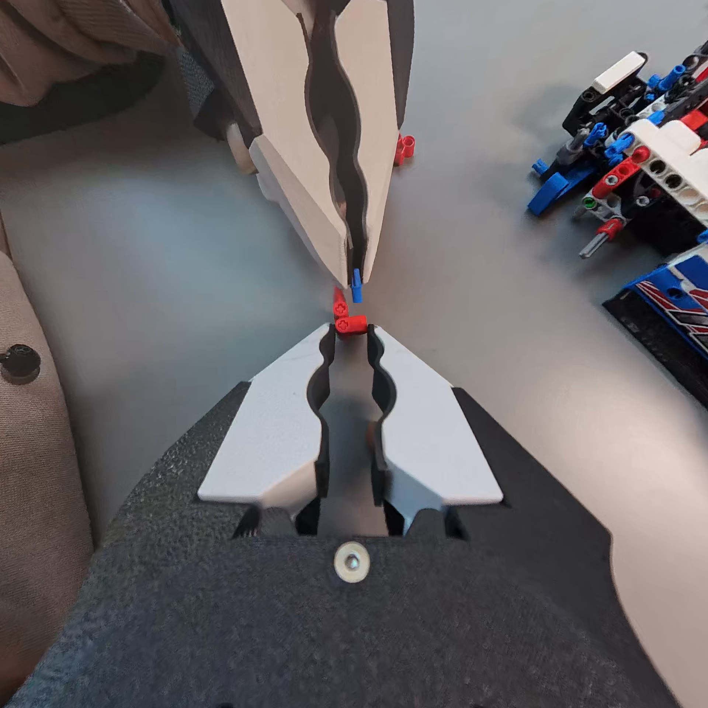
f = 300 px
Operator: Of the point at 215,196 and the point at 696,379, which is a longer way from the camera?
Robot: the point at 215,196
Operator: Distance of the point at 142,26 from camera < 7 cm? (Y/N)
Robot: N
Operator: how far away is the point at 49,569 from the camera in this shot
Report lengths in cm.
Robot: 12.5 cm
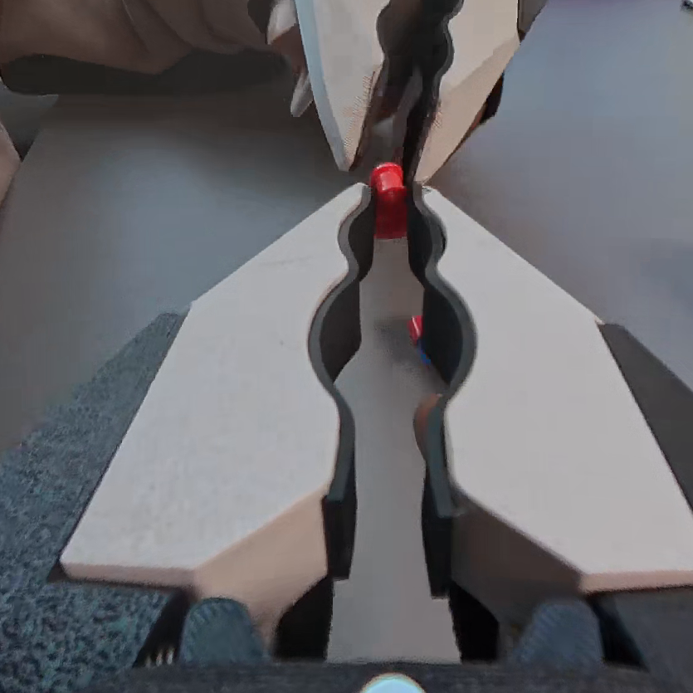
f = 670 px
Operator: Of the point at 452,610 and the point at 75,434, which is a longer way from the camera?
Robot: the point at 452,610
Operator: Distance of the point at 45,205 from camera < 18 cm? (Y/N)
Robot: N
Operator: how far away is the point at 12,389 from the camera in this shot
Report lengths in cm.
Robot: 24.7 cm
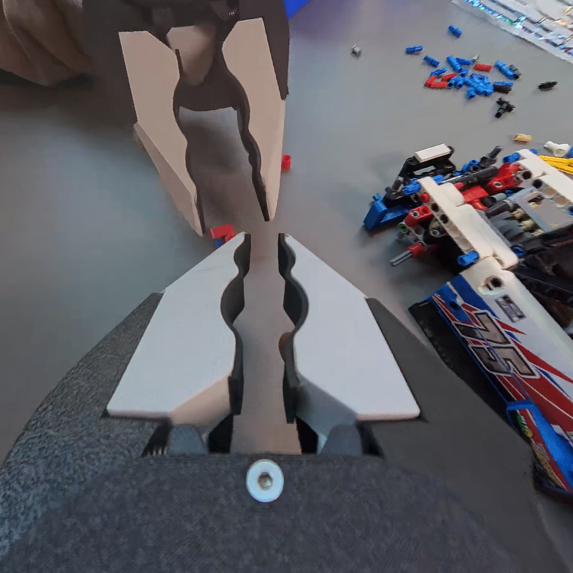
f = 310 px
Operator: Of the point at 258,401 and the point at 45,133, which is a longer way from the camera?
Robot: the point at 45,133
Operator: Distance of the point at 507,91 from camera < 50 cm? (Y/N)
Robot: Y
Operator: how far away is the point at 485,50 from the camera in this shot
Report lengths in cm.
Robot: 31.8 cm
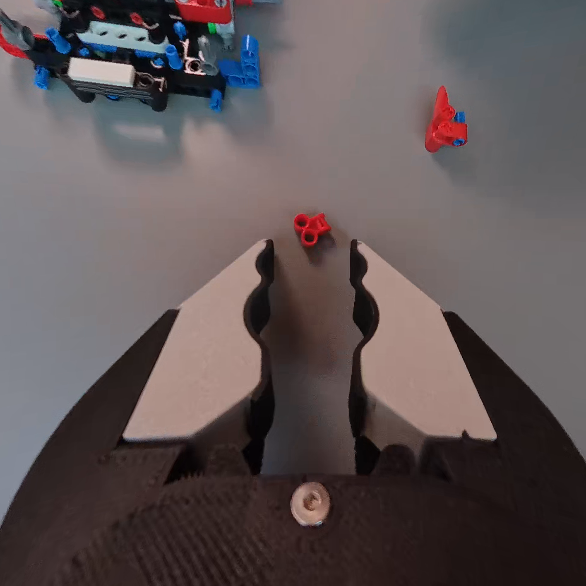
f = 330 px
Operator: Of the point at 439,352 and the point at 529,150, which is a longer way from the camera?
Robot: the point at 529,150
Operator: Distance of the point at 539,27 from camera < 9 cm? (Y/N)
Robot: N
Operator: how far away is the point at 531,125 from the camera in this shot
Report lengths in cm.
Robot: 16.6 cm
